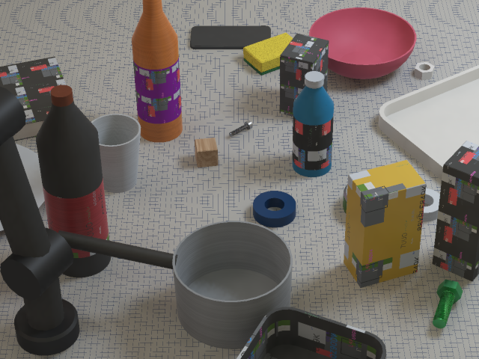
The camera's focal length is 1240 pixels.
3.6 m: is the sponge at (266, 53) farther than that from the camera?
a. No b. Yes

a

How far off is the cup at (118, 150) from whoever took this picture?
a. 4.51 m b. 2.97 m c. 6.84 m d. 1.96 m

d

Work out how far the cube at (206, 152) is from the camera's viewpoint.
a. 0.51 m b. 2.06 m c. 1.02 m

b

